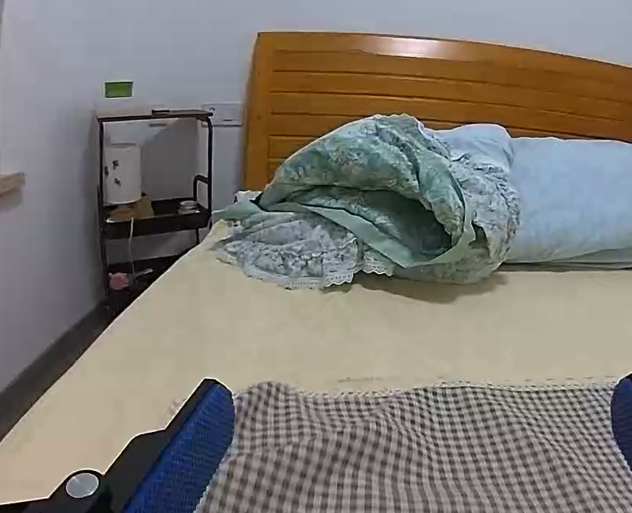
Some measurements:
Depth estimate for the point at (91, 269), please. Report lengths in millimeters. 1623 millimeters
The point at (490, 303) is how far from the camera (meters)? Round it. 0.84 meters
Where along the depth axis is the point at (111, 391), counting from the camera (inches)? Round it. 22 inches
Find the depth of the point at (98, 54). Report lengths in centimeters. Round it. 151 centimeters
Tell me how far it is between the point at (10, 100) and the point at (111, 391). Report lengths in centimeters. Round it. 100 centimeters
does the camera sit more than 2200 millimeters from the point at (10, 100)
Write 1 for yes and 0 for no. 0
